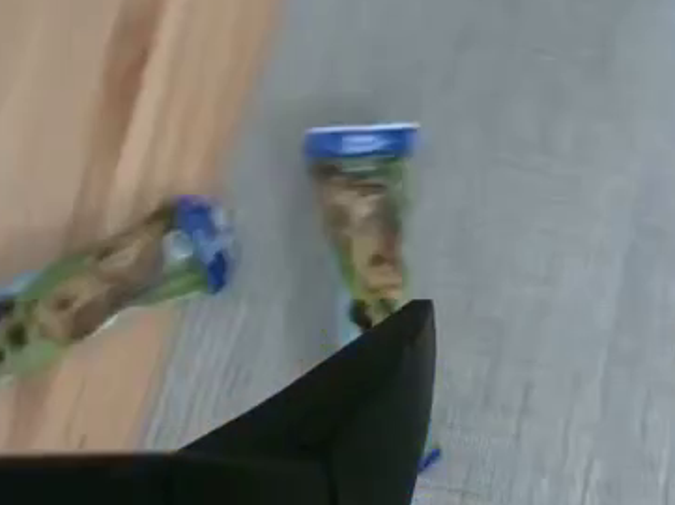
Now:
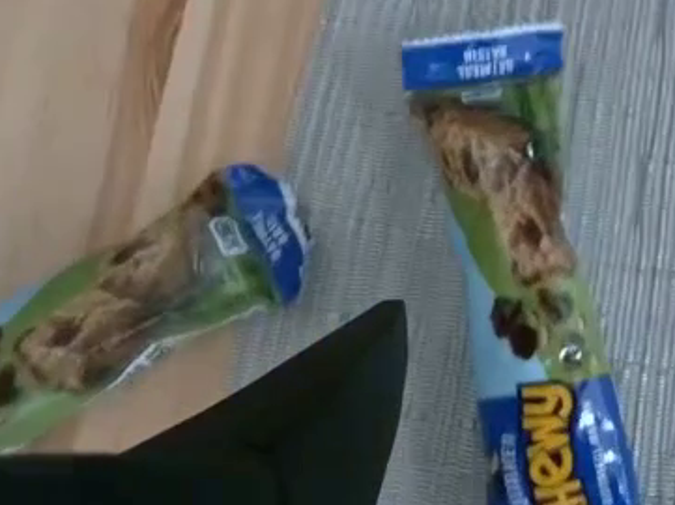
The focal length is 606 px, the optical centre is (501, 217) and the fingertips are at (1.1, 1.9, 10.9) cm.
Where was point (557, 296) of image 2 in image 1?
[390, 301]
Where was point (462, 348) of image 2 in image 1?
[329, 327]
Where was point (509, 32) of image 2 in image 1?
[378, 127]
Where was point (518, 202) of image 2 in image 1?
[373, 241]
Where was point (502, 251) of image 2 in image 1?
[359, 271]
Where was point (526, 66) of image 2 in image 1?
[387, 150]
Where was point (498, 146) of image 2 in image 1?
[363, 204]
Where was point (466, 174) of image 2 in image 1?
[341, 220]
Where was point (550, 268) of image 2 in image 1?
[387, 284]
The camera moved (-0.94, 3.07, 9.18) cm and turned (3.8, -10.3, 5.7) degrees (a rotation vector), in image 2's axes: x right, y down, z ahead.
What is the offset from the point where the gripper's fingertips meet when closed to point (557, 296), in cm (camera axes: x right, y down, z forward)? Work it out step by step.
In image 1: (390, 301)
Lens distortion: small
Without the rotation = (390, 301) rotated by (-3.8, 10.3, -5.7) degrees = (510, 346)
Parallax in y = 346 − 296 = 50 px
Pixels from centre = 346 − 217 = 129 px
Depth = (focal length × move down − pixels from centre × move ahead) ÷ parallax = (606 × 3.07 − 129 × 9.18) ÷ 50 = (1860.42 − 1184.22) ÷ 50 = 676.2 ÷ 50 = 13.5 cm
Right of the camera = (x − centre x) × depth ÷ focal length = (557 − 501) × 13.5 ÷ 606 = 1.2 cm
Down from the camera = (y − centre y) × depth ÷ focal length = (296 − 217) × 13.5 ÷ 606 = 1.8 cm
From the fingertips = (right, down, depth) − fingertips = (1.2, 1.8, 13.5) − (1.1, 1.9, 10.9) = (0.1, -0.1, 2.6) cm
Between the fingers? no
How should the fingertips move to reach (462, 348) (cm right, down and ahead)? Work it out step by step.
In image 1: (329, 327)
Lens distortion: small
Without the rotation = (329, 327) rotated by (-3.8, 10.3, -5.7) degrees = (454, 376)
Parallax in y = 376 − 348 = 28 px
Pixels from centre = 376 − 217 = 159 px
Depth = (focal length × move down − pixels from centre × move ahead) ÷ parallax = (606 × 3.07 − 159 × 9.18) ÷ 28 = (1860.42 − 1459.62) ÷ 28 = 400.8 ÷ 28 = 14.3 cm
Right of the camera = (x − centre x) × depth ÷ focal length = (462 − 501) × 14.3 ÷ 606 = -0.9 cm
Down from the camera = (y − centre y) × depth ÷ focal length = (348 − 217) × 14.3 ÷ 606 = 3.1 cm
From the fingertips = (right, down, depth) − fingertips = (-0.9, 3.1, 14.3) − (1.1, 1.9, 10.9) = (-2.0, 1.2, 3.4) cm
Between the fingers? no
